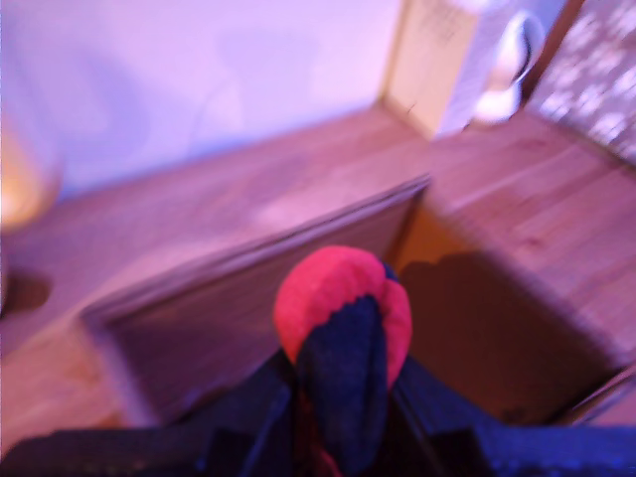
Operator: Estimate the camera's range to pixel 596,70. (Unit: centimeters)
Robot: 53.9 centimetres
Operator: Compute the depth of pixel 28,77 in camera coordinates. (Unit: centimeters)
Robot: 32.1 centimetres
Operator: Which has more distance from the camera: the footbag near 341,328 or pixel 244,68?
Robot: pixel 244,68
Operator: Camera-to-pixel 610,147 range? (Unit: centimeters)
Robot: 55.3 centimetres
